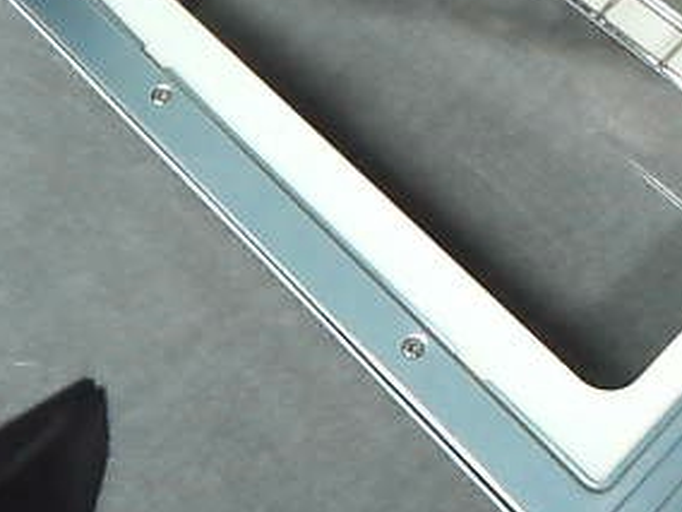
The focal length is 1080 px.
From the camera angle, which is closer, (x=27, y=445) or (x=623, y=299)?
(x=27, y=445)

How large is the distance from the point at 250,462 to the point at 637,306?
0.14 metres

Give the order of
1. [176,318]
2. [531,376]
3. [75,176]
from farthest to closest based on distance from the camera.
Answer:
[75,176], [176,318], [531,376]

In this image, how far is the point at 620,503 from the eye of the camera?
1.020 ft

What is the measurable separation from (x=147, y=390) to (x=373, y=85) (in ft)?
0.44

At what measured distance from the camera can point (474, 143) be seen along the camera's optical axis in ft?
1.26

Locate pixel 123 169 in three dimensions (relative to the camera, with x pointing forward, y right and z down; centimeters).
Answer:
(41.0, -8.1, -3.3)

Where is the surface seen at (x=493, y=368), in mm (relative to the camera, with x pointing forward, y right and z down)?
(328, 46, 34)

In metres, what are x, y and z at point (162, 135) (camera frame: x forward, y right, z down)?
(0.374, -0.061, -0.041)

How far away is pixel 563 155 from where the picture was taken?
0.38 m

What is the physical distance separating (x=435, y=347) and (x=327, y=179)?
0.07 m

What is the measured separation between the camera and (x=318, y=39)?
0.41 metres

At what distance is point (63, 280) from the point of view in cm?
39.9

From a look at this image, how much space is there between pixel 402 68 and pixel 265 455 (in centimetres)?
14.6

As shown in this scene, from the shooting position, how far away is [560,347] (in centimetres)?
35.6

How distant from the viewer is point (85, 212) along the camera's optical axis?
406mm

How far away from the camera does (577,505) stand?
312mm

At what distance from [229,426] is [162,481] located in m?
0.03

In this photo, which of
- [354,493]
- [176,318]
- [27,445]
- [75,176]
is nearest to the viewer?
[27,445]

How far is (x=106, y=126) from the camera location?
0.42 meters

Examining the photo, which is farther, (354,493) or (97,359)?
(97,359)

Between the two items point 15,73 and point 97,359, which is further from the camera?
point 15,73

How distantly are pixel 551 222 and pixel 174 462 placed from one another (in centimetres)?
14.8
